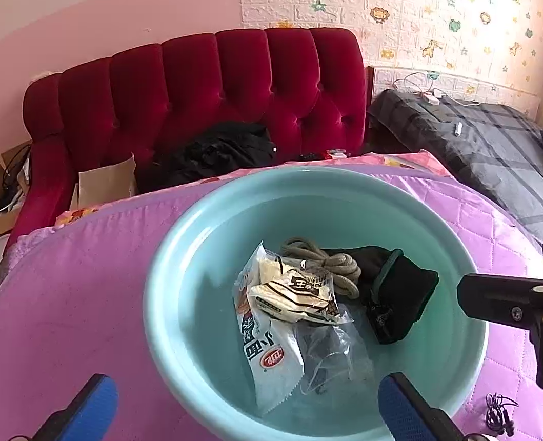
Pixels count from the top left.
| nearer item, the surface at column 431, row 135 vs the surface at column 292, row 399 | the surface at column 292, row 399 |
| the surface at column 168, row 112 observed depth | 989 mm |
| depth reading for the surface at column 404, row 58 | 1249 mm |
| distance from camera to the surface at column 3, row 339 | 256 mm |
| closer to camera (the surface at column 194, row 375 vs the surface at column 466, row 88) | the surface at column 194, row 375 |
